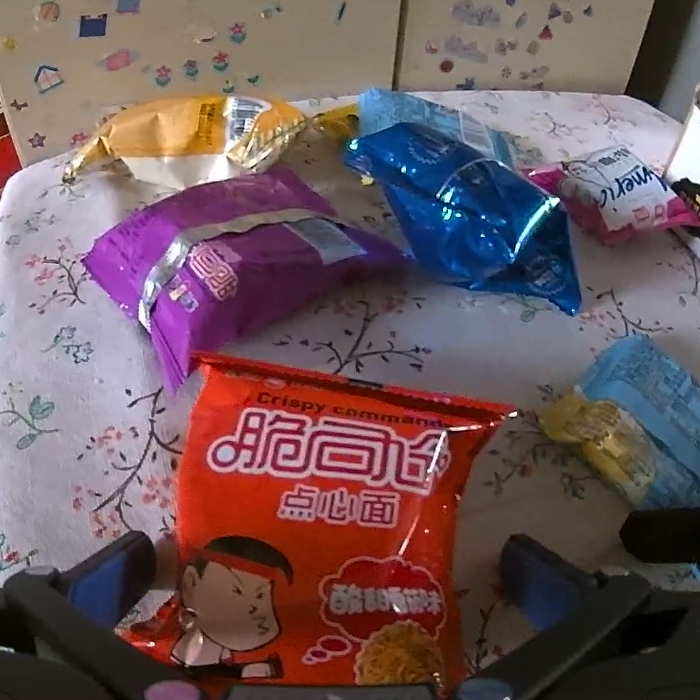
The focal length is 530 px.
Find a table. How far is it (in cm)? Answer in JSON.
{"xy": [49, 391], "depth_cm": 17.9}
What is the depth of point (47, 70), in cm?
23.3
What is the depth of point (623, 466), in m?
0.152
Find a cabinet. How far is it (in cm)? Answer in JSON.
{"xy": [207, 13], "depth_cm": 24.4}
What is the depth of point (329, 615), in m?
0.110
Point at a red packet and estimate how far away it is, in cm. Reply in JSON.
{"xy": [335, 547], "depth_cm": 11.7}
